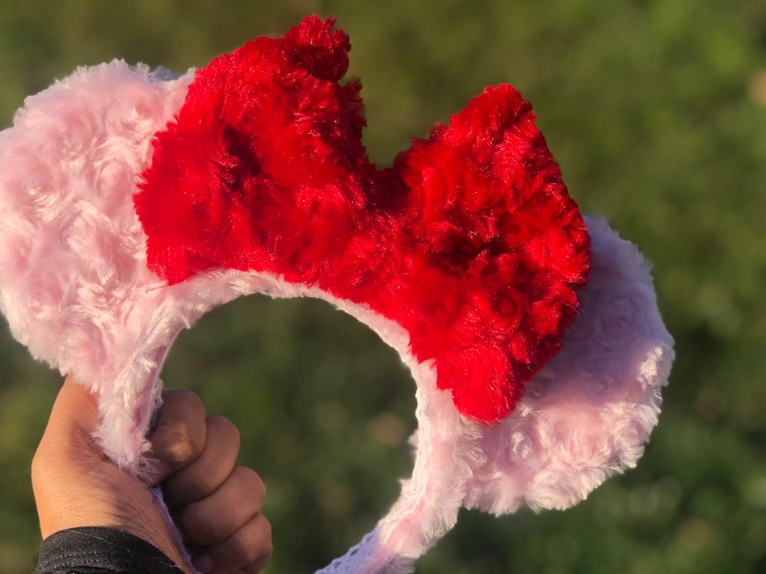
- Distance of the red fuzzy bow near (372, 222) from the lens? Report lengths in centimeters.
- 48 cm
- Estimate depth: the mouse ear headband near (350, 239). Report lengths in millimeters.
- 478 mm
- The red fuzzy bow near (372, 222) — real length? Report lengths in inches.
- 6 in
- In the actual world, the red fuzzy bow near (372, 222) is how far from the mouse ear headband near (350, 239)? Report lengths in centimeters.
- 1 cm
